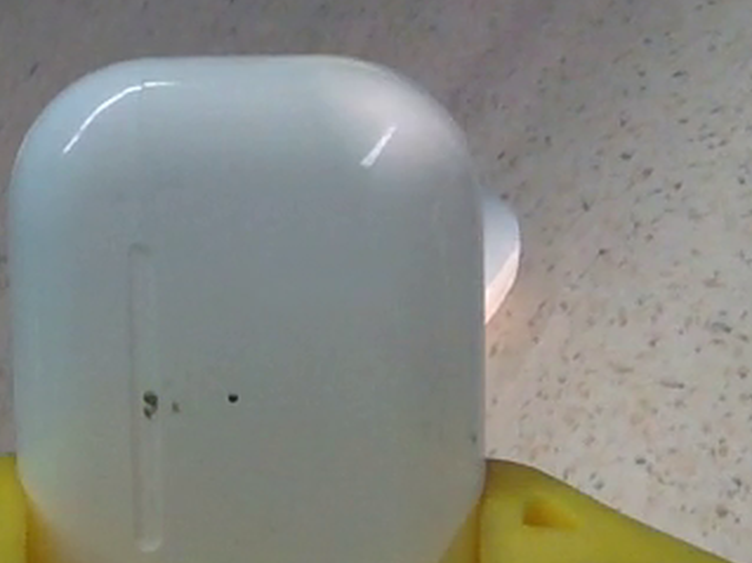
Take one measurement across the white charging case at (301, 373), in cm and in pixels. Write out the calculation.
Actual size ≈ 4.0 cm
Opposite edges: (15, 373), (482, 373)
Size in the image = 482 − 15 = 467 px
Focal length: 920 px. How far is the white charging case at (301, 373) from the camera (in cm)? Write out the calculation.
Distance from the camera = focal length × actual size ÷ size in the image = 920 × 4.0 ÷ 467 = 7.9 cm
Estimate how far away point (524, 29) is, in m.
0.39
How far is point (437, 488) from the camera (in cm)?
7.7
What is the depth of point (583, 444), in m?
0.26
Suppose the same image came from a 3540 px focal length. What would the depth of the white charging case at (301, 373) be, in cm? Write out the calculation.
Distance from the camera = focal length × actual size ÷ size in the image = 3540 × 4.0 ÷ 467 = 30.3 cm
